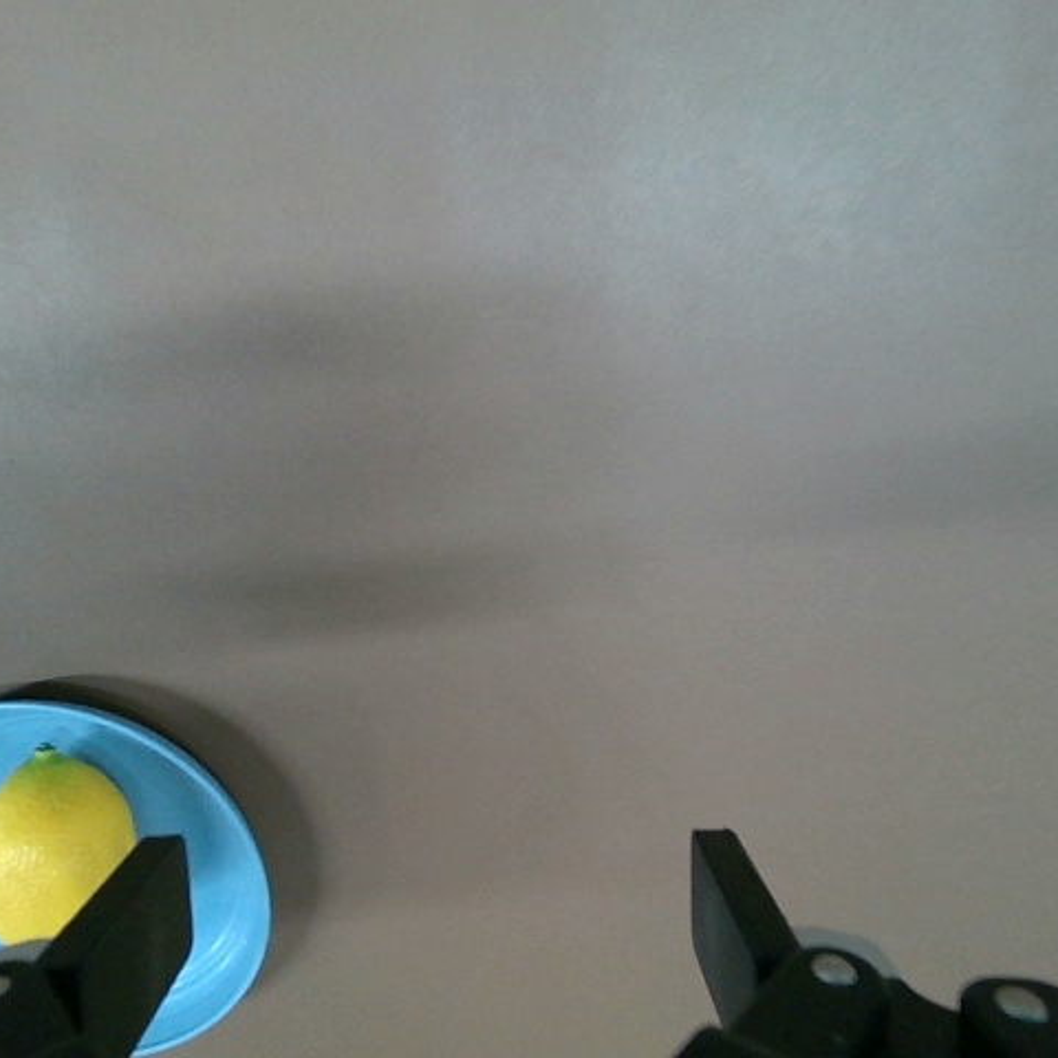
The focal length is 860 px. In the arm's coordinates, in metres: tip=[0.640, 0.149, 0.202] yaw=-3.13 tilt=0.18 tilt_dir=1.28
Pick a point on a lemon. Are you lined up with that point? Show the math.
Lemon: pixel (49, 843)
Spot straight below the gripper: (494, 534)
Error right in the picture ~ -0.183 m
Error up in the picture ~ -0.118 m
Picture right, in the arm's axes = (cos(yaw), sin(yaw)) = (cos(-3.13), sin(-3.13)) = (-1.000, -0.012)
Picture up, in the arm's axes = (-sin(yaw), cos(yaw)) = (0.012, -1.000)
Move = error right * picture right + error up * picture up = -0.183 * (-1.000, -0.012) + (-0.118) * (0.012, -1.000) = (0.182, 0.120) m
Target = tip + move = (0.640, 0.149) + (0.182, 0.120) = (0.822, 0.269) m
Length of the move = sqrt(0.182**2 + 0.120**2) = 0.218 m
Lined up (within 0.02 m)? 0.218 >= 0.02, so no
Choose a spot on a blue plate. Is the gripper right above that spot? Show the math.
Blue plate: pixel (210, 893)
Spot straight below the gripper: (494, 534)
Error right in the picture ~ -0.137 m
Error up in the picture ~ -0.175 m
Picture right, in the arm's axes = (cos(yaw), sin(yaw)) = (cos(-3.13), sin(-3.13)) = (-1.000, -0.012)
Picture up, in the arm's axes = (-sin(yaw), cos(yaw)) = (0.012, -1.000)
Move = error right * picture right + error up * picture up = -0.137 * (-1.000, -0.012) + (-0.175) * (0.012, -1.000) = (0.135, 0.177) m
Target = tip + move = (0.640, 0.149) + (0.135, 0.177) = (0.775, 0.326) m
Length of the move = sqrt(0.135**2 + 0.177**2) = 0.223 m
Lined up (within 0.02 m)? 0.223 >= 0.02, so no
